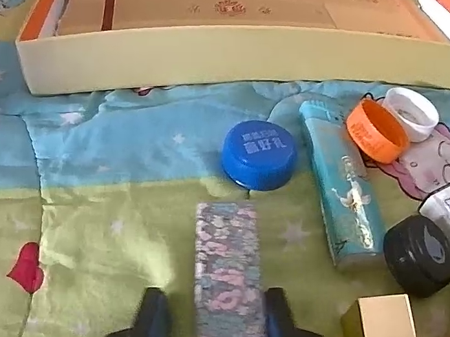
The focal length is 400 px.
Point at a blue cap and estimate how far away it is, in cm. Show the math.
Position in the image: (258, 154)
Opposite edges: (220, 152), (297, 159)
Size in pixels = sqrt((297 - 220)^2 + (159 - 152)^2) = 77 px
Real size: about 3.1 cm
Depth = focal length * real size / size in pixels = 400 * 3.1 / 77 = 16.1 cm
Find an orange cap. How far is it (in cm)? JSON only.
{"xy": [375, 132], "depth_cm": 15.6}
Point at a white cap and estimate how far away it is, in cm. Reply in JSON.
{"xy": [411, 112], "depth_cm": 19.0}
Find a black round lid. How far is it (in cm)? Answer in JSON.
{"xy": [421, 255], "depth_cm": 12.2}
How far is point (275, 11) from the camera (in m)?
0.24
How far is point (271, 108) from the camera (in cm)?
18.5
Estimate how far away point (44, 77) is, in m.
0.17
